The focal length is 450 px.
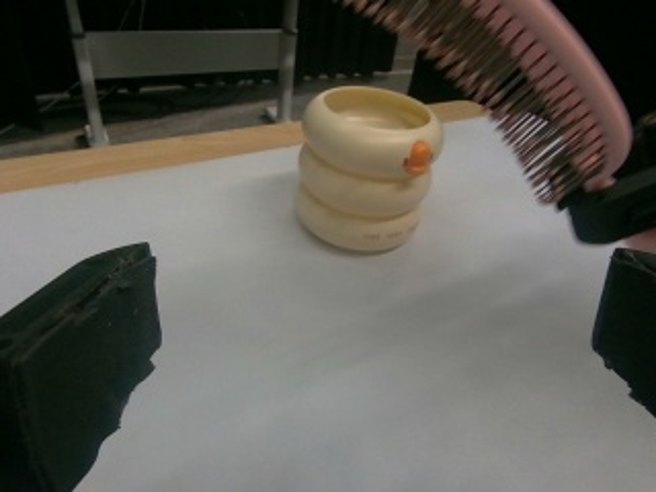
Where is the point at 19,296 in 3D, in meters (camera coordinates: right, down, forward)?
(-0.185, 0.030, 0.268)

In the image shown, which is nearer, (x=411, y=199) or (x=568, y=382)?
(x=568, y=382)

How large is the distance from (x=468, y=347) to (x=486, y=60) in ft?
0.63

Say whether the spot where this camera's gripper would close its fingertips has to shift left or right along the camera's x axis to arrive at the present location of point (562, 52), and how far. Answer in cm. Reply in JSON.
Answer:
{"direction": "right", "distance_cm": 5.7}

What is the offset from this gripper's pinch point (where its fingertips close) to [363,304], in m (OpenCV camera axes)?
(0.013, 0.032, 0.187)

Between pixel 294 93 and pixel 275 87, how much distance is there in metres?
0.11

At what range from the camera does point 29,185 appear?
1.284 ft

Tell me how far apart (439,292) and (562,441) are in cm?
11.9

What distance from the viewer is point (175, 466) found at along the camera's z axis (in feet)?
0.67

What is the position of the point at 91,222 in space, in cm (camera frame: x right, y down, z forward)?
(-17.6, -1.8, 33.2)

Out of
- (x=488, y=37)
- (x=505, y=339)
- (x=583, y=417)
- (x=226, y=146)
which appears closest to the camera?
(x=488, y=37)

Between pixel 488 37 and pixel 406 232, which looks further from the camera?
pixel 406 232

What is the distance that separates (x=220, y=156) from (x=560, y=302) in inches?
13.75

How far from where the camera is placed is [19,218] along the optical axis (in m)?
0.33

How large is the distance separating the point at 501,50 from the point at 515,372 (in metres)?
0.20

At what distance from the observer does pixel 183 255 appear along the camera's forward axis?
31.6 centimetres

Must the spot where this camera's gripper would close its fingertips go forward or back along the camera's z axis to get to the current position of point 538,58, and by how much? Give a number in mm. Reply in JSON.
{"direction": "forward", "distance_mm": 18}

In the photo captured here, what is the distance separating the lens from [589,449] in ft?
0.77

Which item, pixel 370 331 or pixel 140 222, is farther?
pixel 140 222

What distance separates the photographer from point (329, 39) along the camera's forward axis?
225.2 centimetres

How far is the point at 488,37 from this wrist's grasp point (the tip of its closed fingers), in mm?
84

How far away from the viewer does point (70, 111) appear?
1.83m

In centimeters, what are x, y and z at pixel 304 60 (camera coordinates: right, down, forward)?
(-11.9, -94.0, 225.4)

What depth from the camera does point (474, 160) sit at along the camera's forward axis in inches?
19.65

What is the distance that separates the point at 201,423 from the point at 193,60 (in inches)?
66.02

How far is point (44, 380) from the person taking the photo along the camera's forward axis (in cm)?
5.9

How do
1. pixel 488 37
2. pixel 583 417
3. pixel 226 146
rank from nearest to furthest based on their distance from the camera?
1. pixel 488 37
2. pixel 583 417
3. pixel 226 146
